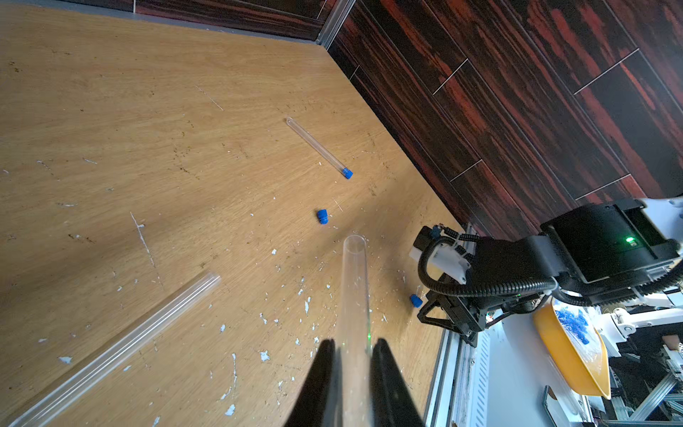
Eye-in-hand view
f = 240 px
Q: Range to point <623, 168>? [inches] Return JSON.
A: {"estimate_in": 22.1}
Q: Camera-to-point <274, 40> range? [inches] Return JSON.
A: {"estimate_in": 22.8}
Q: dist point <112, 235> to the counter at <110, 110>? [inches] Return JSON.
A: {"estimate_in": 5.9}
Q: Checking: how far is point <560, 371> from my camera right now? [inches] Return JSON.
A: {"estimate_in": 26.4}
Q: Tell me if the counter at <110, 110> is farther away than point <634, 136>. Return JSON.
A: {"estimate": false}
